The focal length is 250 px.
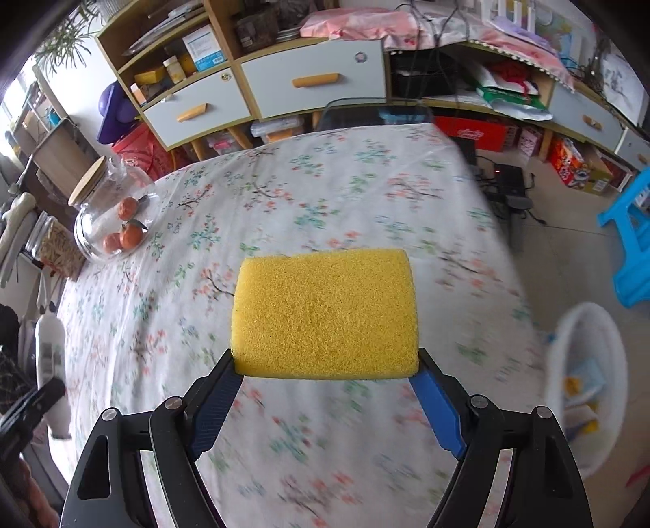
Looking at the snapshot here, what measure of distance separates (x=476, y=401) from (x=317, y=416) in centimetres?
12.6

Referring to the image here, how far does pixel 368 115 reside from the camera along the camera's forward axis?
63.1 centimetres

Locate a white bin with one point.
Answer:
(584, 386)

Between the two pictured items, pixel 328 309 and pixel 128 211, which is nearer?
pixel 328 309

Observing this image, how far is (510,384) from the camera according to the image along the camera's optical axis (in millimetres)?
141

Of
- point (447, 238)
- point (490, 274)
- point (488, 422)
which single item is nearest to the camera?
point (488, 422)

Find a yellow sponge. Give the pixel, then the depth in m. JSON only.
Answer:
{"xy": [325, 312], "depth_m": 0.104}

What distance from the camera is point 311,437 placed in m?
0.16

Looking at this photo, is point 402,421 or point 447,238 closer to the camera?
point 402,421

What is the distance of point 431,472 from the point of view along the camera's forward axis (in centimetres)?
12.8

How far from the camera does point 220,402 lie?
79mm

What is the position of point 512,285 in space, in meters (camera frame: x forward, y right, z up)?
(0.174, 0.162, 0.001)

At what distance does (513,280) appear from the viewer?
17.6cm

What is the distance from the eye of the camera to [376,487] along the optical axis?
0.431 feet

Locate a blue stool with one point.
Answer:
(629,243)

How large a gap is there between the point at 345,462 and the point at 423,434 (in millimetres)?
58

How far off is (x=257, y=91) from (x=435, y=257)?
0.67 meters

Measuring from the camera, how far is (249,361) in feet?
0.33

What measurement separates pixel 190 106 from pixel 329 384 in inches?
32.95

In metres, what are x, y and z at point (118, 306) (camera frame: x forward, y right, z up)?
(0.241, -0.268, -0.027)
